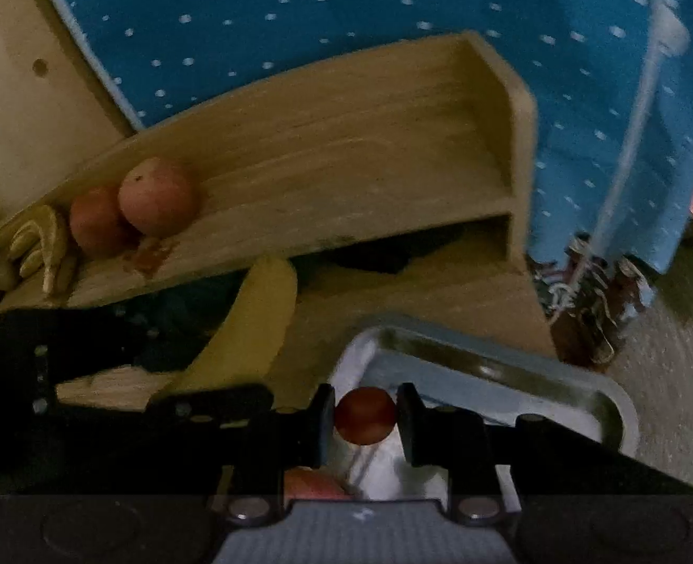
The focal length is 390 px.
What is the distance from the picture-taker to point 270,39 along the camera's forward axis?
0.24 m

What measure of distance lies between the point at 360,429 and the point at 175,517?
3.11 inches

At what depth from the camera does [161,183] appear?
0.818 ft

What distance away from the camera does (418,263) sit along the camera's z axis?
287 millimetres

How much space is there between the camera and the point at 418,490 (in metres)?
0.20

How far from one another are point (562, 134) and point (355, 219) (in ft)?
0.64

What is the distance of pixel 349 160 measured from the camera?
26.7 centimetres

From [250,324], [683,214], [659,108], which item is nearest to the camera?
[250,324]

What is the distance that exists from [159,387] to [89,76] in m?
0.27

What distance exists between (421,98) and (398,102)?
0.02 meters

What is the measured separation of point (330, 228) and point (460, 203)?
0.08 m

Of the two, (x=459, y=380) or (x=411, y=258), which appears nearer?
(x=459, y=380)

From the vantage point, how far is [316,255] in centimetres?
28.6

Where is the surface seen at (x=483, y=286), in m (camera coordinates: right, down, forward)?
(0.095, 0.003, 0.261)

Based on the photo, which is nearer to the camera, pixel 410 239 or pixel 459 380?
pixel 459 380

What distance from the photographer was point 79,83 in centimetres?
24.1

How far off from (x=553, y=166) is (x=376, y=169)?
6.71 inches

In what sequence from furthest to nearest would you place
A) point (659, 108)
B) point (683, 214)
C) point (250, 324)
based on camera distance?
point (683, 214), point (659, 108), point (250, 324)

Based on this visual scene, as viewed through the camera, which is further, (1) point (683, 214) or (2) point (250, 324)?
(1) point (683, 214)

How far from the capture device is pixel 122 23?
0.21 meters

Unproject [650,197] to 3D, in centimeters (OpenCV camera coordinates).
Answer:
(28.0, -8.3, 27.6)

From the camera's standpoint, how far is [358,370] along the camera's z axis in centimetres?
23.9

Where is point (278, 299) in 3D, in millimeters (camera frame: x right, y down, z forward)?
(-28, 7, 160)
